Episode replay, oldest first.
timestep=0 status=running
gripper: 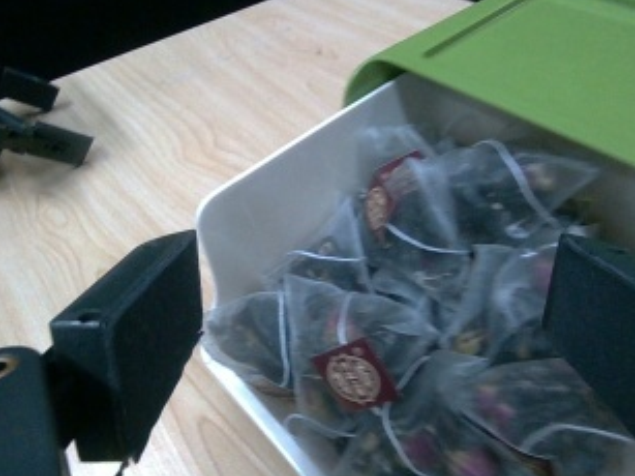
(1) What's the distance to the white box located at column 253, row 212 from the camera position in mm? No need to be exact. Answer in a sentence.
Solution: From the lens, the white box located at column 253, row 212 is about 161 mm away.
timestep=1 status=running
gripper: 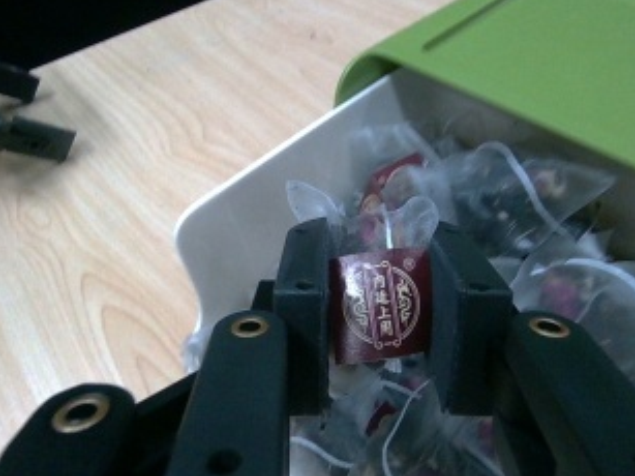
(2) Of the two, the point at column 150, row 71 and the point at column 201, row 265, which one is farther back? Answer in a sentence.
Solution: Seen from the camera, of the point at column 150, row 71 and the point at column 201, row 265 the further one is the point at column 150, row 71.
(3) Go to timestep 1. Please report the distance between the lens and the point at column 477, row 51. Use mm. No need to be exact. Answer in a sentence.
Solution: The range from the camera to the point at column 477, row 51 is 157 mm.
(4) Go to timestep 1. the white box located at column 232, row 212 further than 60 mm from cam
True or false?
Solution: True.
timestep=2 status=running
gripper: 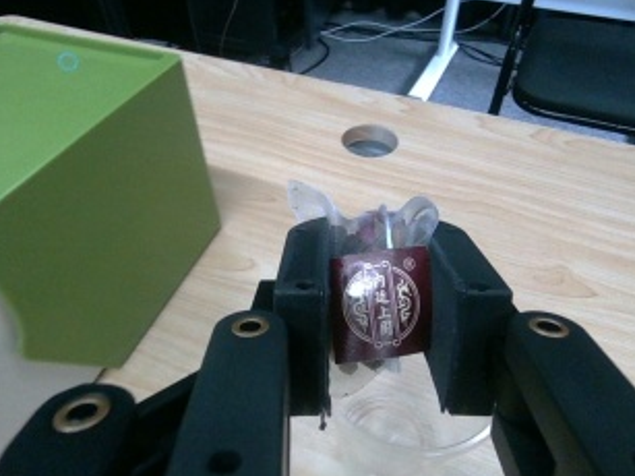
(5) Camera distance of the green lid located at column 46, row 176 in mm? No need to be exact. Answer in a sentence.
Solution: In camera coordinates, the green lid located at column 46, row 176 has a depth of 177 mm.
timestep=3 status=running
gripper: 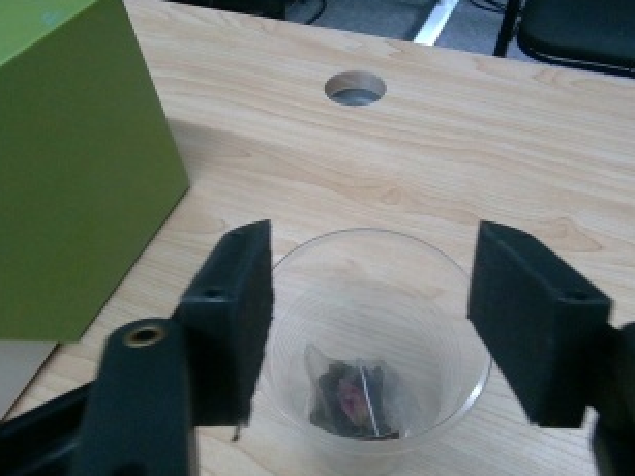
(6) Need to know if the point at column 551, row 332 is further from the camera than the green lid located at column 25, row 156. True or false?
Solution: False.
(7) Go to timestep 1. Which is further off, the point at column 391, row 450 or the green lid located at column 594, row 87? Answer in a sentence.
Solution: Comparing the green lid located at column 594, row 87 and the point at column 391, row 450, the more distant object is the green lid located at column 594, row 87.
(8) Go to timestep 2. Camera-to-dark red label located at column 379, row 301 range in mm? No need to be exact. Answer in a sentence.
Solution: The depth of the dark red label located at column 379, row 301 is 88 mm.
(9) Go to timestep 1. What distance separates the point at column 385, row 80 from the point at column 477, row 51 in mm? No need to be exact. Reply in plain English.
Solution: Straight-line distance, the point at column 385, row 80 to the point at column 477, row 51: 33 mm.
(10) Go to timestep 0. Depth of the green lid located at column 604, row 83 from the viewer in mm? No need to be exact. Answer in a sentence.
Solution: The green lid located at column 604, row 83 lies at roughly 158 mm from the camera.
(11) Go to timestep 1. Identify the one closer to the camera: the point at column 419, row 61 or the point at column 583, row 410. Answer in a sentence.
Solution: When the point at column 419, row 61 and the point at column 583, row 410 are compared by distance to the camera, the closer is the point at column 583, row 410.
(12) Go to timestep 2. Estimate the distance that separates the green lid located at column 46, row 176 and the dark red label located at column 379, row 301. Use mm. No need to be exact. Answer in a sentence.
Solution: Between the green lid located at column 46, row 176 and the dark red label located at column 379, row 301, the distance is 151 mm.
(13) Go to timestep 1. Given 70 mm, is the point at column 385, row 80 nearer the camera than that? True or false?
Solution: False.
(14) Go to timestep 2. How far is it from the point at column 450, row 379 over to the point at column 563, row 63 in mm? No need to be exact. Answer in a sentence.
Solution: The straight-line distance between the point at column 450, row 379 and the point at column 563, row 63 is 962 mm.
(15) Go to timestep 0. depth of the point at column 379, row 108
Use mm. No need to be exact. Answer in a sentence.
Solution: Along the camera's viewing axis, the point at column 379, row 108 is 179 mm out.
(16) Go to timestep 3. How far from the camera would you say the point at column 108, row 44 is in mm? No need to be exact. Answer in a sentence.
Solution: The depth at the point at column 108, row 44 is 207 mm.
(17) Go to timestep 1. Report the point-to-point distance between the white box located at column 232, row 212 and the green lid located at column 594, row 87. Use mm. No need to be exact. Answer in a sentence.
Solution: The estimated distance from the green lid located at column 594, row 87 to the white box located at column 232, row 212 is 122 mm.
